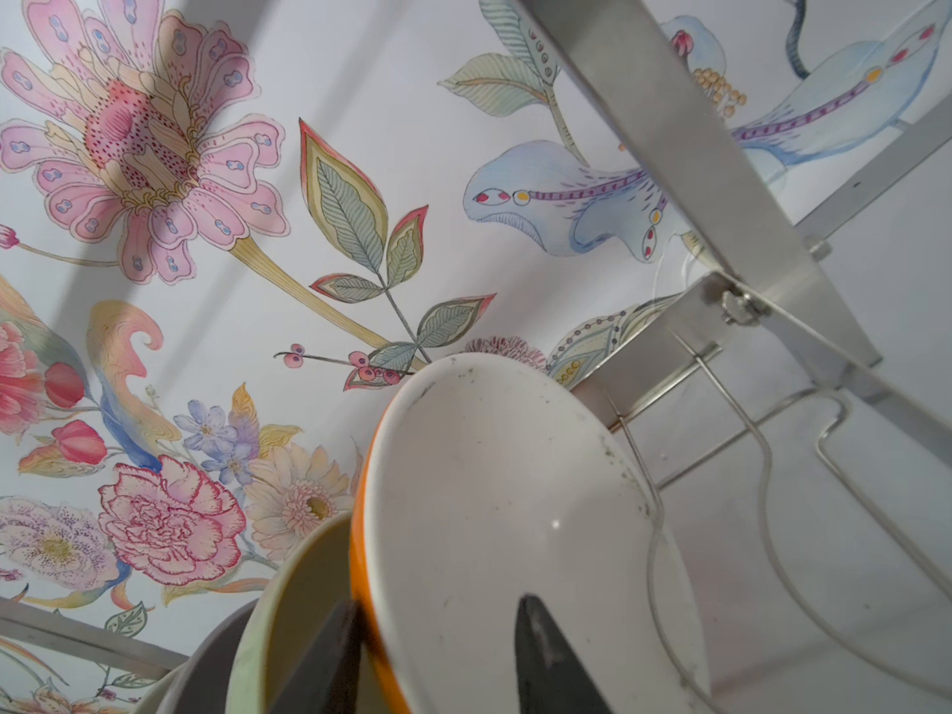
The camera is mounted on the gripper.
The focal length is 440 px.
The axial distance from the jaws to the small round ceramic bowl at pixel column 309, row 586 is 3.1 cm.
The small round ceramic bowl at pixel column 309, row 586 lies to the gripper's left.
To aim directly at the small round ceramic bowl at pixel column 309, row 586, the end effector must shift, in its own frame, down.
